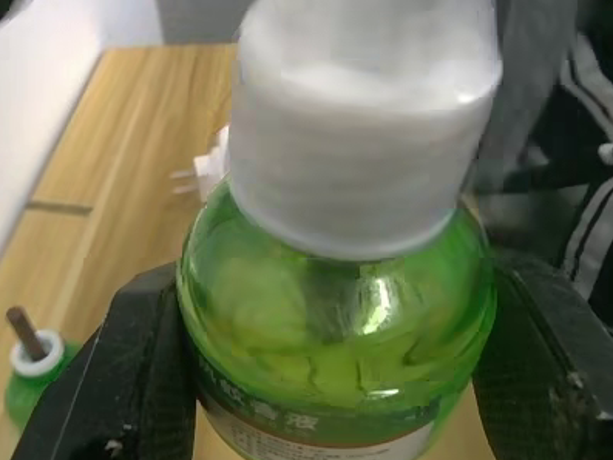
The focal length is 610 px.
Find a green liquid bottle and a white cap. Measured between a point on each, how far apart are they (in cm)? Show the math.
Green liquid bottle: at (334, 349), depth ≈ 6.7 cm
White cap: at (366, 125), depth ≈ 5.5 cm
Gap across the image ≈ 2.3 cm
Depth gap = 6.7 - 5.5 = 1.2 cm
Distance = √(gap across the image² + depth gap²) = √(2.3² + 1.2²) = 2.6 cm
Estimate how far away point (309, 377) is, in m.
0.068
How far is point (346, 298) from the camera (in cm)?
6.6
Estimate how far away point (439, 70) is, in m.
0.056
